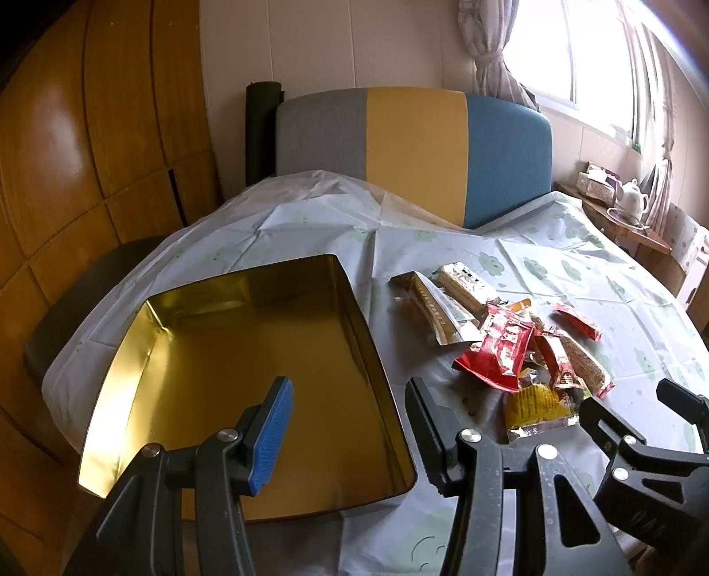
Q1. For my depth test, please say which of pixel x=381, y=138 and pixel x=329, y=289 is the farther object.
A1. Pixel x=381, y=138.

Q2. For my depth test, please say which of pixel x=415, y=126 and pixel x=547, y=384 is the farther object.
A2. Pixel x=415, y=126.

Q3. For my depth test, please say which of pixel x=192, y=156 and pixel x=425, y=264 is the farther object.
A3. Pixel x=192, y=156.

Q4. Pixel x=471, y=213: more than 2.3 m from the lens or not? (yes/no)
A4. No.

